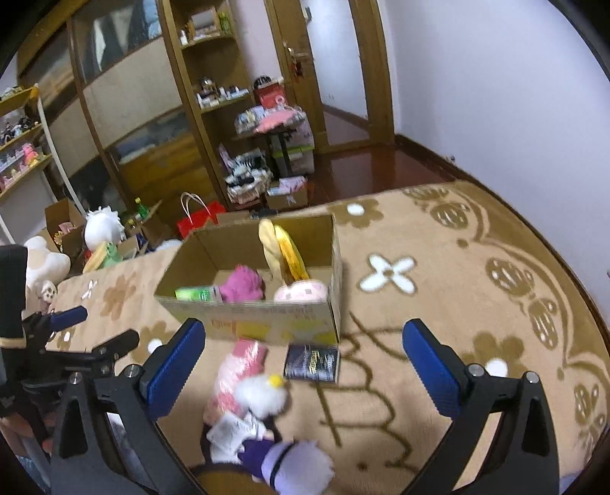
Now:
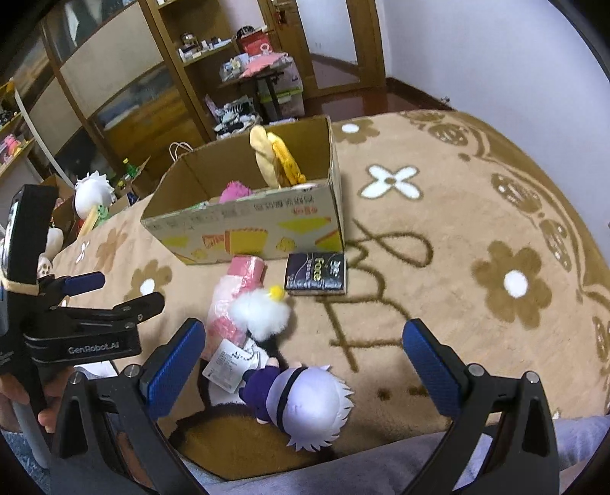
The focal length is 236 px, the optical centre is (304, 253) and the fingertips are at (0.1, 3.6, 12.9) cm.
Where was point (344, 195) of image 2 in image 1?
[344, 286]
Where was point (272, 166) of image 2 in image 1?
[278, 263]
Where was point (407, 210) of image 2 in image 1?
[401, 306]
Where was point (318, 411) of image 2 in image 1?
[304, 477]
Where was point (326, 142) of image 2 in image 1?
[330, 243]
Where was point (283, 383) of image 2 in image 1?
[277, 453]
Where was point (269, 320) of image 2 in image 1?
[268, 404]
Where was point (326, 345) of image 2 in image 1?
[316, 424]
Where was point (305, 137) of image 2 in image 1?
[311, 233]
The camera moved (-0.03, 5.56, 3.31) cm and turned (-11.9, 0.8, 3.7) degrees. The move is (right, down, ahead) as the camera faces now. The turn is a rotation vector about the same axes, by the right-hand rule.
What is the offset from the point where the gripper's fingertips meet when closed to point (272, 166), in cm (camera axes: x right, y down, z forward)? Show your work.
Same point in image 1: (278, 263)
Lens distortion: too large to triangulate
Depth ~ 26.7 cm
Right of the camera ~ -3.8 cm
Down from the camera ~ -10.3 cm
From the fingertips = (right, down, depth) - fingertips = (-3.8, -10.3, 26.7) - (0.1, 3.6, 12.9) = (-3.9, -13.9, 13.8) cm
Is that point where the fingertips would close? no
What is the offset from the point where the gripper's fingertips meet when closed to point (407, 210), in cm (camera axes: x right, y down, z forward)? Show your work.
Same point in image 1: (401, 306)
Lens distortion: too large to triangulate
Depth ~ 28.1 cm
Right of the camera ~ 13.4 cm
Down from the camera ~ -5.5 cm
From the fingertips = (right, down, depth) - fingertips = (13.4, -5.5, 28.1) - (0.1, 3.6, 12.9) = (13.3, -9.1, 15.2) cm
Is that point where the fingertips would close? no
